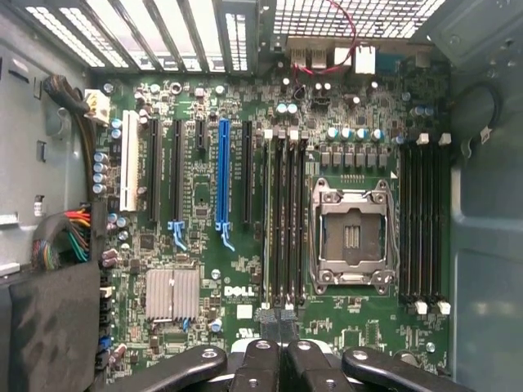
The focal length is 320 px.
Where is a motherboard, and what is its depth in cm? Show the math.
Location: (286, 189)
Edge pixels: (108, 225), (447, 215)
Size in the image = sqrt((447 - 108)^2 + (225 - 215)^2) = 339 px
Real size ≈ 30.5 cm
Distance = focal length * real size / size in the image = 320 * 30.5 / 339 = 28.8 cm
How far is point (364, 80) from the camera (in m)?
0.284
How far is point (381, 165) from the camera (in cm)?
28.9
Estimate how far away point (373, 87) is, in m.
0.287
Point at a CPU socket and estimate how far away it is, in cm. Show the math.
Location: (349, 224)
Edge pixels: (351, 189), (351, 284)
Size in the image = 284 - 189 = 95 px
Real size ≈ 8.5 cm
Distance = focal length * real size / size in the image = 320 * 8.5 / 95 = 28.6 cm
